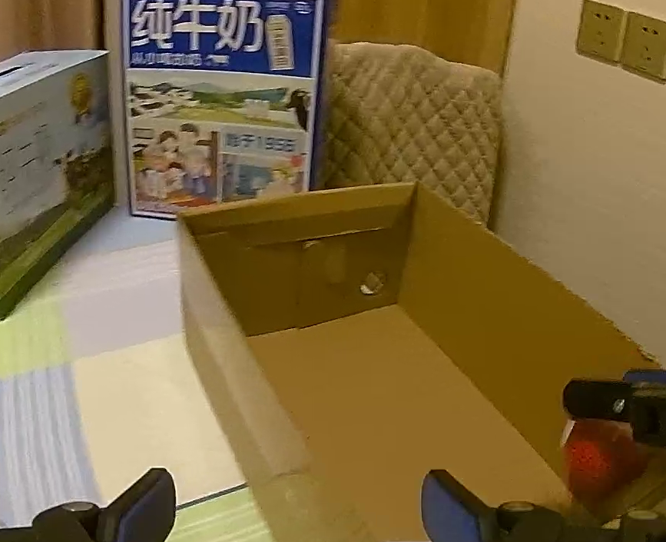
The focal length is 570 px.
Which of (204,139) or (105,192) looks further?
(105,192)

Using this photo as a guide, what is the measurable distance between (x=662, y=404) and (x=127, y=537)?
0.570 ft

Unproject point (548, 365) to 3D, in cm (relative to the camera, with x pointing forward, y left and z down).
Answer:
(38.4, -15.3, 6.4)

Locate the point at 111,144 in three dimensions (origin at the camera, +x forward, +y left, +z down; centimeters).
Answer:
(65.7, 26.7, -16.0)

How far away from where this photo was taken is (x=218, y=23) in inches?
21.44

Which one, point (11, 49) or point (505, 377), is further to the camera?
point (11, 49)

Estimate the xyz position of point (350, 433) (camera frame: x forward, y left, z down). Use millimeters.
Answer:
(407, -13, 118)

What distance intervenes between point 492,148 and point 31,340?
72.8 cm

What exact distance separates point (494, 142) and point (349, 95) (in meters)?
0.281

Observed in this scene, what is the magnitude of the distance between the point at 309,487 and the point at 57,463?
0.219 meters

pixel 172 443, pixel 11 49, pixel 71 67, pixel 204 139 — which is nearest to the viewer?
pixel 172 443

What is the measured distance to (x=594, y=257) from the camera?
0.863 m

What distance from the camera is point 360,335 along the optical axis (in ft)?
1.667

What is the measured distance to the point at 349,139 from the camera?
75.8cm

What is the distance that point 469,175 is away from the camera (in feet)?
2.922

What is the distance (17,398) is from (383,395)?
0.963 feet

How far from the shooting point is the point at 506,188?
1.000 metres

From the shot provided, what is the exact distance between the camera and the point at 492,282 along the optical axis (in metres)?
0.427

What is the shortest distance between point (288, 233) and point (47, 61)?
35.6 centimetres

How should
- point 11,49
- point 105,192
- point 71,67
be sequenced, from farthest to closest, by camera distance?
1. point 11,49
2. point 105,192
3. point 71,67

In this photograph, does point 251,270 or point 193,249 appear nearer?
point 193,249

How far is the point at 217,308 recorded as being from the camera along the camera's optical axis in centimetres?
32.5

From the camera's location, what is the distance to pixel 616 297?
0.836 m
